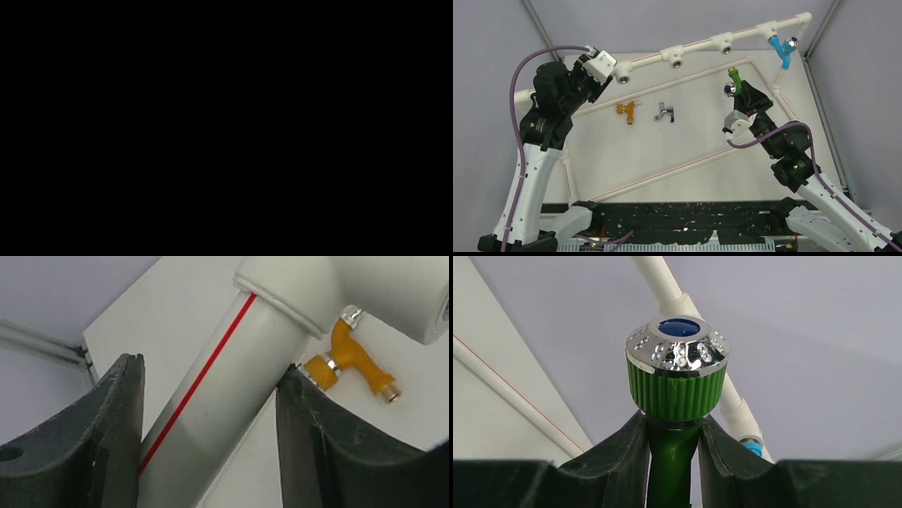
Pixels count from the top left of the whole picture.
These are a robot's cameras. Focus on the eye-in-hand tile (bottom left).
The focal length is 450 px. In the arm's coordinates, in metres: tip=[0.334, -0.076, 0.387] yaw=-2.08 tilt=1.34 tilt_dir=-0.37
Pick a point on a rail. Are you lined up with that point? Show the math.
Rail: at (221, 373)
Where the gripper would land if lowered vertically: (412, 466)
Gap right in the picture: about 0.017 m, after correcting for the viewing angle (in raw pixels, the point is left of the landing spot)
Gap up in the picture: about -0.009 m, after correcting for the viewing angle (in raw pixels, the point is above the landing spot)
Picture right, in the arm's axes = (cos(yaw), sin(yaw)) = (cos(-2.08), sin(-2.08)) = (-0.487, -0.873)
Picture up, in the arm's axes = (-sin(yaw), cos(yaw)) = (0.873, -0.487)
Move = gap right * picture right + gap up * picture up = 0.017 * (-0.487, -0.873) + (-0.009) * (0.873, -0.487) = (-0.016, -0.010) m
Target = tip + move = (0.334, -0.076) + (-0.016, -0.010) = (0.318, -0.086) m
Length of the move = sqrt((-0.016)^2 + (-0.010)^2) = 0.019 m
Lined up (within 0.02 m)? 0.019 < 0.02, so yes
